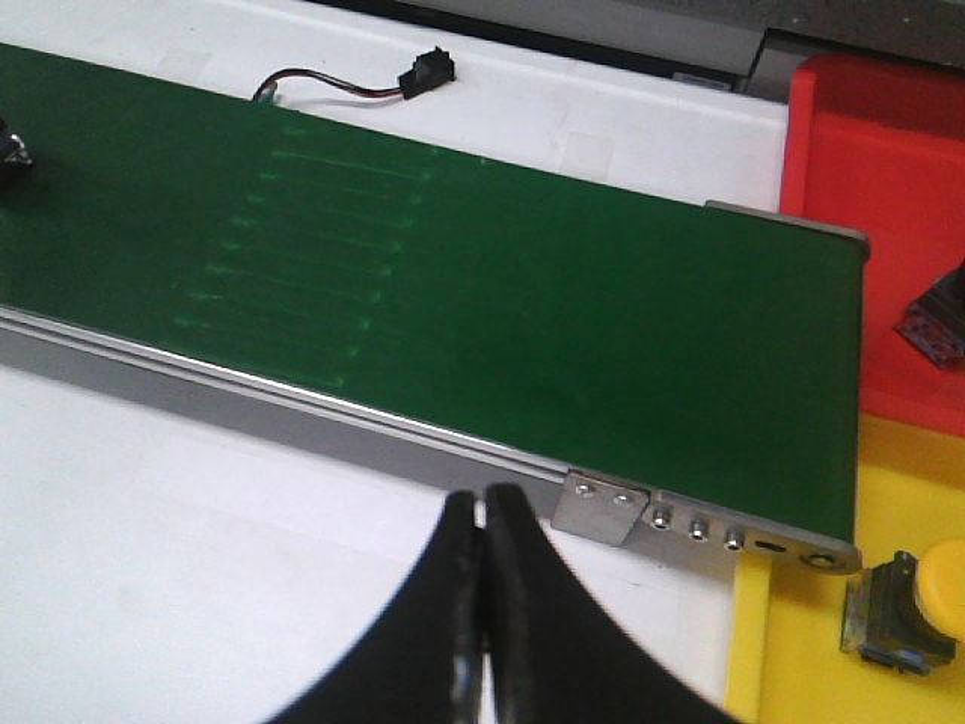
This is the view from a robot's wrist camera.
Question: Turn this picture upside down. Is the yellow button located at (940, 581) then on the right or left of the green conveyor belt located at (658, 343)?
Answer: Left

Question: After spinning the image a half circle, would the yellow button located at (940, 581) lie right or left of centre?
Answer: Left

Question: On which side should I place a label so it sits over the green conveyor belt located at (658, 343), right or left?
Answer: Right

